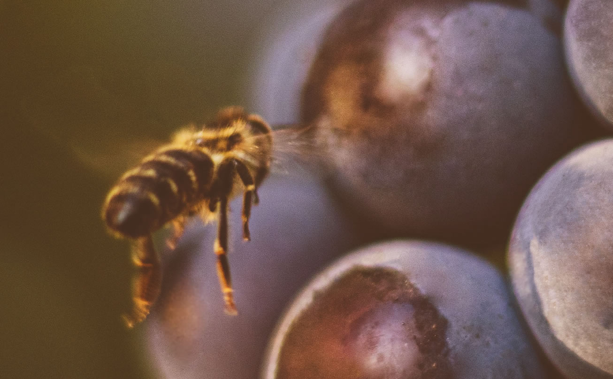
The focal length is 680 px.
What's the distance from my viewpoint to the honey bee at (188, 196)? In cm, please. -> 4.1
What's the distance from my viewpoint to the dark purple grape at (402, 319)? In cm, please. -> 3.7
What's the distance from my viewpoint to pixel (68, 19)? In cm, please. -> 5.6
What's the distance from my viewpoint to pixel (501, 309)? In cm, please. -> 3.9
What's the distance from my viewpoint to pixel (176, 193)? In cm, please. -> 4.0
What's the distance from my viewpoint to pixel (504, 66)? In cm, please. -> 4.0
